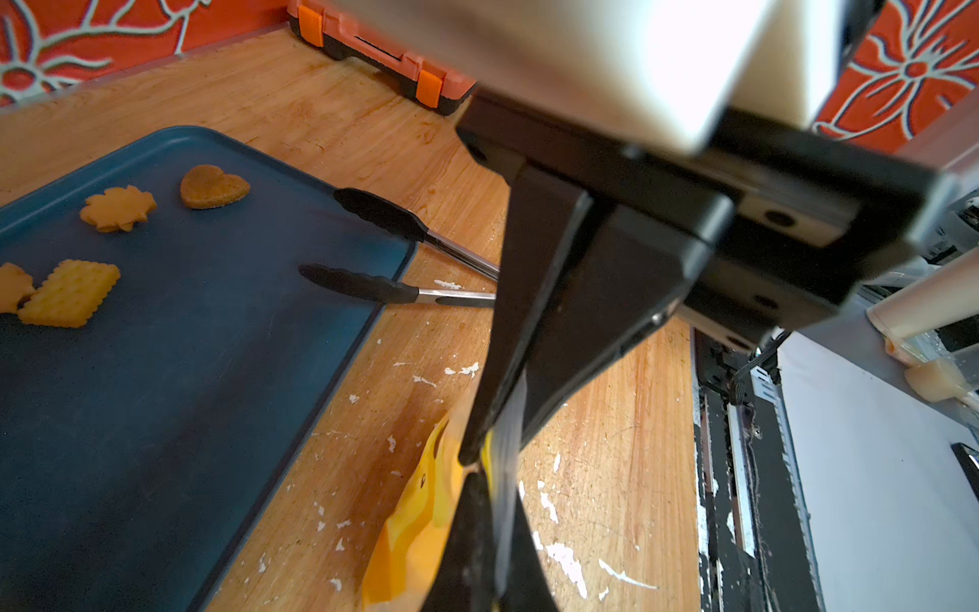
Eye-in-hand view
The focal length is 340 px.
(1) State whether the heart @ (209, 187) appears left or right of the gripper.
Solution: left
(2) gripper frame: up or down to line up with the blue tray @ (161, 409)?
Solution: down
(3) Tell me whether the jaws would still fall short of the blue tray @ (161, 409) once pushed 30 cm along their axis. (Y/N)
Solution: N
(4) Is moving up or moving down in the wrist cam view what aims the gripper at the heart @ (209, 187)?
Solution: up
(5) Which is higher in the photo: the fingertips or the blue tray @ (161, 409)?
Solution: the blue tray @ (161, 409)
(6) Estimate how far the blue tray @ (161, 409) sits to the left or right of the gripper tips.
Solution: 21.8 cm to the left
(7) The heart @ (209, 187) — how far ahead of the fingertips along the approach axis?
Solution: 25.9 cm
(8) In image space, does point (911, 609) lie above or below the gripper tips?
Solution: below
